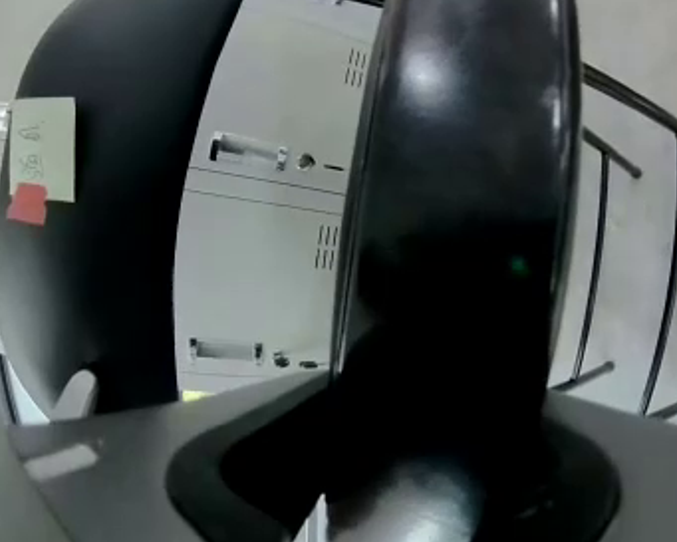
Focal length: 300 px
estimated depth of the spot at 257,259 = 0.42 m
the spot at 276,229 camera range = 0.42 m
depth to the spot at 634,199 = 0.47 m
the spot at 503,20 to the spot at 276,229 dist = 0.39 m
